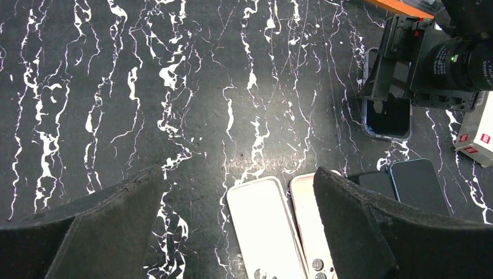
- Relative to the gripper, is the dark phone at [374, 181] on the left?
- No
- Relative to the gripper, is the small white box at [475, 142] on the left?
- No
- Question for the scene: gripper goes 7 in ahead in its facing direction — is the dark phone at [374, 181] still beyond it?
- No
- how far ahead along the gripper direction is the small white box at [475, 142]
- Around 0.146 m
